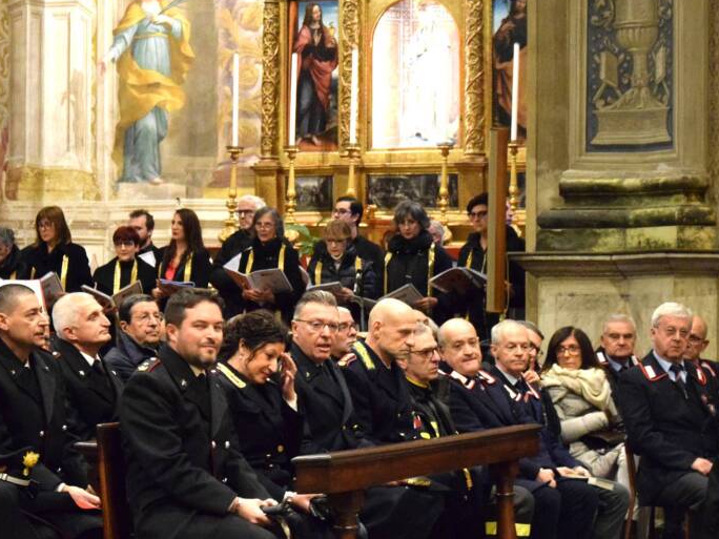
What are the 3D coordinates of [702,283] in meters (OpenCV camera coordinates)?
(2.06, 0.08, 10.47)

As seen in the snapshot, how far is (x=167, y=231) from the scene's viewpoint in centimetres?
1675

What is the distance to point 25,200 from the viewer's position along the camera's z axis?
16.6m

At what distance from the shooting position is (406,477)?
661 centimetres

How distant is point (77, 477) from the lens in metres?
7.23

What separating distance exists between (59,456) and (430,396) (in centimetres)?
178

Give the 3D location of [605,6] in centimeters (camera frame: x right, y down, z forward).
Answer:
(154, -164, 1087)

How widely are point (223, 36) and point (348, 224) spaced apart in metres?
5.56

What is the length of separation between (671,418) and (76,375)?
330 centimetres

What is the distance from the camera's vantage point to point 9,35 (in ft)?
55.1

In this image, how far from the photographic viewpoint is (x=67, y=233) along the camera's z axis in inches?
488

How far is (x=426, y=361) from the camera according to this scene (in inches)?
308

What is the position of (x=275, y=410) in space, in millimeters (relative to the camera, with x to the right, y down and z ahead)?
(-334, 563, 6901)

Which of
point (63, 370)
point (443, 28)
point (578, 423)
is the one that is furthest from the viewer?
point (443, 28)

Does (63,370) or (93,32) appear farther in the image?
(93,32)

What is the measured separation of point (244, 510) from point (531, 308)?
4.96m

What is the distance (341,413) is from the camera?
731 centimetres

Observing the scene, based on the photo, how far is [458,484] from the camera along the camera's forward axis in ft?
25.5

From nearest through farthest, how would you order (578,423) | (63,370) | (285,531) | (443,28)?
(285,531)
(63,370)
(578,423)
(443,28)

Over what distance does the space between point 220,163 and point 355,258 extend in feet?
17.3

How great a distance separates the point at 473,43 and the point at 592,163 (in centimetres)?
507

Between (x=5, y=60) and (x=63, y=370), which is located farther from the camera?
(x=5, y=60)

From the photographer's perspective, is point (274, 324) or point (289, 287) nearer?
point (274, 324)
